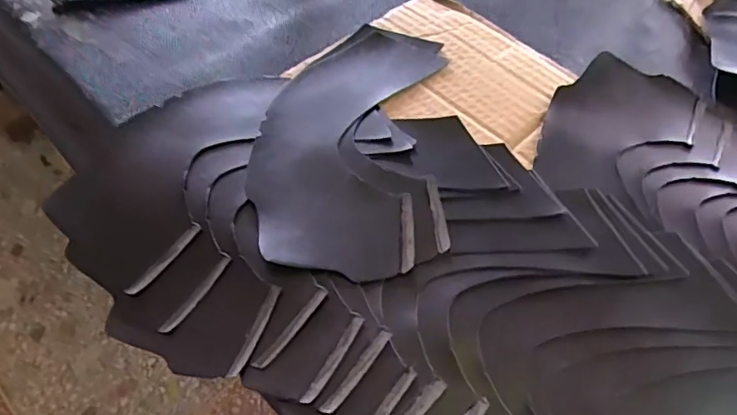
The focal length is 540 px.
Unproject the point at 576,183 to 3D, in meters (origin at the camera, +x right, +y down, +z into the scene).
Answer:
(0.123, -0.014, 0.317)

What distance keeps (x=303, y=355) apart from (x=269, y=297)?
34mm

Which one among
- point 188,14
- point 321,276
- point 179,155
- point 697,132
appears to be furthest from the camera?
point 188,14

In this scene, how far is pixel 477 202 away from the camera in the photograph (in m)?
0.306

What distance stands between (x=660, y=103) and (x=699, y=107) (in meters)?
0.029

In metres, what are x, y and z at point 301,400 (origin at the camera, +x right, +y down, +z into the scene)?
(-0.030, 0.086, 0.239)

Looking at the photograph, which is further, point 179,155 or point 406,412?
point 179,155

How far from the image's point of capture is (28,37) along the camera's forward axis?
0.373 meters

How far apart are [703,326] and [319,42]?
294mm

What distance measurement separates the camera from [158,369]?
95.8 cm

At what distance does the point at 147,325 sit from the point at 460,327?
6.09 inches

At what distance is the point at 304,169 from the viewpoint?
30.6 centimetres

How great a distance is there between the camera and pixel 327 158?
0.312 metres

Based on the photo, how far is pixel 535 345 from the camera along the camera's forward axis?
0.855 feet

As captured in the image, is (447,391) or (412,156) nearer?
(447,391)

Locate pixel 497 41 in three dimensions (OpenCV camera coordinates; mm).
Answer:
(94, -122, 392)

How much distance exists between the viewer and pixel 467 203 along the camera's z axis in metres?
0.305

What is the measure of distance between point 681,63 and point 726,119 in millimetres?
68

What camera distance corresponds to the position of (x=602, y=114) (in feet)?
1.148

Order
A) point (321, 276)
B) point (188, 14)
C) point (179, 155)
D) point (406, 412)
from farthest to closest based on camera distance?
point (188, 14) > point (179, 155) > point (321, 276) > point (406, 412)

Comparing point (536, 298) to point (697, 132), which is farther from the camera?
point (697, 132)

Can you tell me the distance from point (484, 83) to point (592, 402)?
8.32 inches

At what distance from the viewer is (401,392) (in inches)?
9.51
